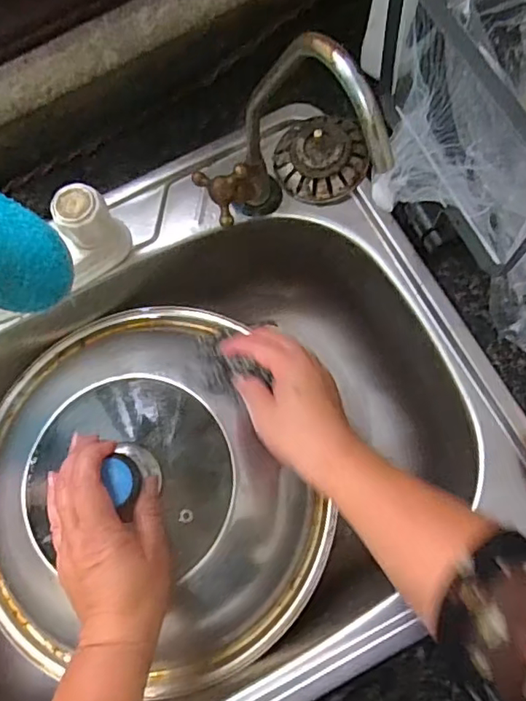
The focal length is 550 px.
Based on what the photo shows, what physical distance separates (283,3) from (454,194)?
252 millimetres

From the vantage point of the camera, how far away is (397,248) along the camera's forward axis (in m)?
0.44

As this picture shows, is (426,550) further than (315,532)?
No

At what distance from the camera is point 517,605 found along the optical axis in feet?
0.84

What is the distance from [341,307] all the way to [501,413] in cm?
20.6

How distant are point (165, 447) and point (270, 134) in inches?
11.57

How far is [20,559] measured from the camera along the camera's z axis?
0.41 metres

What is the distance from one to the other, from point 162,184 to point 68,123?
0.10 metres

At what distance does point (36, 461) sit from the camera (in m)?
0.42

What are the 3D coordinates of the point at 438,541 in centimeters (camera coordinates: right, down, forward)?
(9.2, 10.0, 28.9)

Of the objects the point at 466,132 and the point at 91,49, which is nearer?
the point at 466,132

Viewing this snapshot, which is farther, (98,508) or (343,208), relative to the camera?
(343,208)

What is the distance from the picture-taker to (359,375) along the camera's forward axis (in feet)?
1.83

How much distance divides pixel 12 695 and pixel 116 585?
0.738ft

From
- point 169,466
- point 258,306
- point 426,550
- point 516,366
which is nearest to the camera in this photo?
point 426,550

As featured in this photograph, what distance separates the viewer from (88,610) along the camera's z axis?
346 mm

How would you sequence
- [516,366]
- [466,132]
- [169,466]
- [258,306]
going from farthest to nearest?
[258,306] > [169,466] > [516,366] > [466,132]

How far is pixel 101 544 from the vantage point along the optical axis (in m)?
0.35

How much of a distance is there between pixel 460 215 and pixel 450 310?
7.7 centimetres

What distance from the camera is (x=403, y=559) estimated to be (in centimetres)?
29.8

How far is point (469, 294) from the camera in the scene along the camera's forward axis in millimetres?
433

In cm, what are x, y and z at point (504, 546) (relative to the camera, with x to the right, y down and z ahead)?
(12.5, 10.1, 28.5)

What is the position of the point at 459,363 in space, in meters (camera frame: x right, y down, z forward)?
(0.149, 0.010, 0.417)
